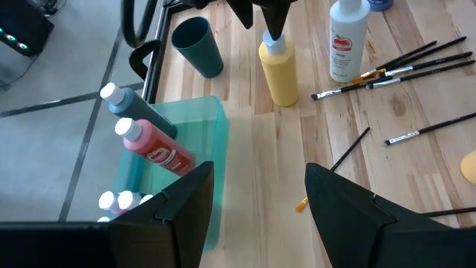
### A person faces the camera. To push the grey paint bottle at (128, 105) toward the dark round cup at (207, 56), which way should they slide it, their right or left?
left

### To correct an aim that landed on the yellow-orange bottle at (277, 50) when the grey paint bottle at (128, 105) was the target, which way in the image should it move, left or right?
left

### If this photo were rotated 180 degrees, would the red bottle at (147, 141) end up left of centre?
no

